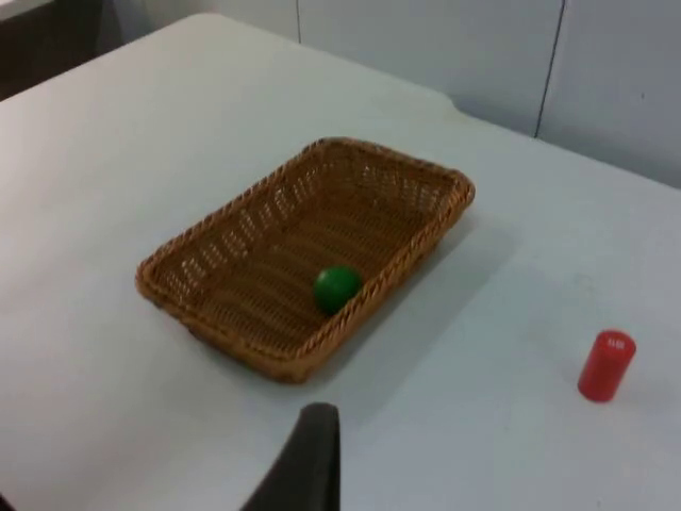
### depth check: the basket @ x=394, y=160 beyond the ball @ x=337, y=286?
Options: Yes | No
Yes

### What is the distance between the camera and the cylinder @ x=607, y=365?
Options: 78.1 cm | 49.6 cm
49.6 cm

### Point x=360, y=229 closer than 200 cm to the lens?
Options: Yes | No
Yes

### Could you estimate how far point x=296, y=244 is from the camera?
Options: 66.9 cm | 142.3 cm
66.9 cm

